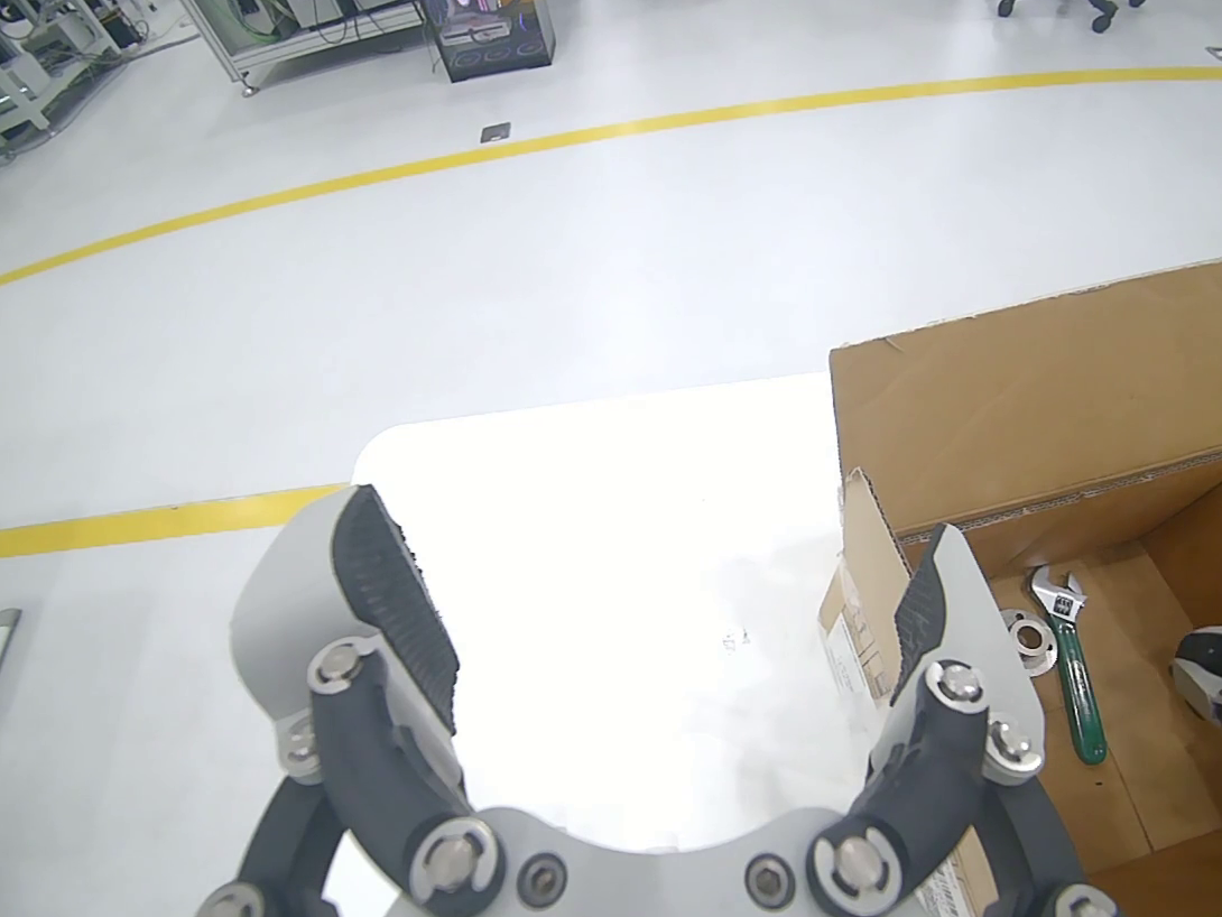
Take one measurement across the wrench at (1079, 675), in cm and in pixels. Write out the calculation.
True size ~ 14.0 cm
Endpoints: (1054, 581), (1103, 760)
Size in the image = sqrt((1103 - 1054)**2 + (760 - 581)**2) = 186 px
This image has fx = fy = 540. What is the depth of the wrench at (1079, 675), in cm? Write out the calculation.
Depth = focal length * true size / size in the image = 540 * 14.0 / 186 = 40.6 cm
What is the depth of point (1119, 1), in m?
2.152
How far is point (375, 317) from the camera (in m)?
1.599
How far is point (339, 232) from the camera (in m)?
1.818
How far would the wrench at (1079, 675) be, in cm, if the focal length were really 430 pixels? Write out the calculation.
Depth = focal length * true size / size in the image = 430 * 14.0 / 186 = 32.4 cm
